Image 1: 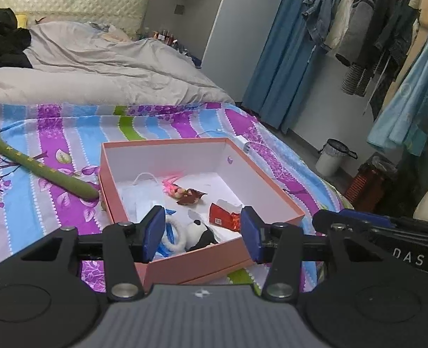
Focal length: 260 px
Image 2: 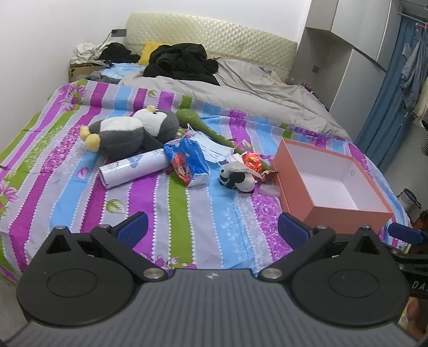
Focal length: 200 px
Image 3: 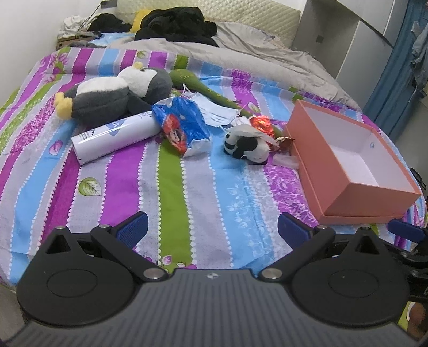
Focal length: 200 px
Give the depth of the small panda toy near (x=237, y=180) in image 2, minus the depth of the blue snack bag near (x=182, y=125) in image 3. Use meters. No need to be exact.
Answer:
0.09
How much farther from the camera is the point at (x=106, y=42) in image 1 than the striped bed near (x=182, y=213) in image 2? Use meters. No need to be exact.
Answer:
0.64
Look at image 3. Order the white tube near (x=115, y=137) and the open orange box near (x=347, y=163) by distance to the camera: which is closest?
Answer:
white tube
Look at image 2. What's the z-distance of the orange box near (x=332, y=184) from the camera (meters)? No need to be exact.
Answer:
0.68
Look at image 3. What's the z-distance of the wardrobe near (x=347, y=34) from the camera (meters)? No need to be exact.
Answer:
1.37
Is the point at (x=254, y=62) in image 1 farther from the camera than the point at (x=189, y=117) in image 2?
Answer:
yes
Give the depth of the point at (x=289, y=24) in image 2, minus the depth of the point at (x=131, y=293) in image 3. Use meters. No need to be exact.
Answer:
1.69
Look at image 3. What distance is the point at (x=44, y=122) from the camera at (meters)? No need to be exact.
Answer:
0.41
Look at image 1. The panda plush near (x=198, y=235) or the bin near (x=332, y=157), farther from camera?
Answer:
bin
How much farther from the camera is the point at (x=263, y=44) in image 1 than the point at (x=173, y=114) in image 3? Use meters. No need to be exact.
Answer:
1.96
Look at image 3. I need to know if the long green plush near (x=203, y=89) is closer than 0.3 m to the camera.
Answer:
no
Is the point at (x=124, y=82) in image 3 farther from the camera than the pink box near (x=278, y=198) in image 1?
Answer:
no
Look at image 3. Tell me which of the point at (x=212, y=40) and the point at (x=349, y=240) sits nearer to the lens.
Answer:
point at (x=349, y=240)
